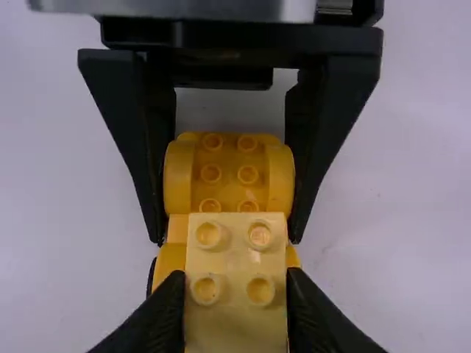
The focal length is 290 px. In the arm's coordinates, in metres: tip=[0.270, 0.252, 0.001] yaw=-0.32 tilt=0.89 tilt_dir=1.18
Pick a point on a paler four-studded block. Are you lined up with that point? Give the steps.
Paler four-studded block: at (236, 253)
Going straight down, the gripper lands at: (238, 285)
Error right in the image ≈ -0.002 m
Error up in the image ≈ 0.009 m
Image right, in the arm's axes = (cos(yaw), sin(yaw)) = (cos(-0.32), sin(-0.32)) = (0.949, -0.315)
Image up, in the arm's axes = (-sin(yaw), cos(yaw)) = (0.315, 0.949)
Move = error right × image right + error up × image up = -0.002 × (0.949, -0.315) + 0.009 × (0.315, 0.949) = (0.001, 0.009) m
Goal = tip + move = (0.270, 0.252) + (0.001, 0.009) = (0.271, 0.261) m
Distance to move = √(0.001² + 0.009²) = 0.009 m
Lined up (within 0.02 m)? 0.009 < 0.02, so yes
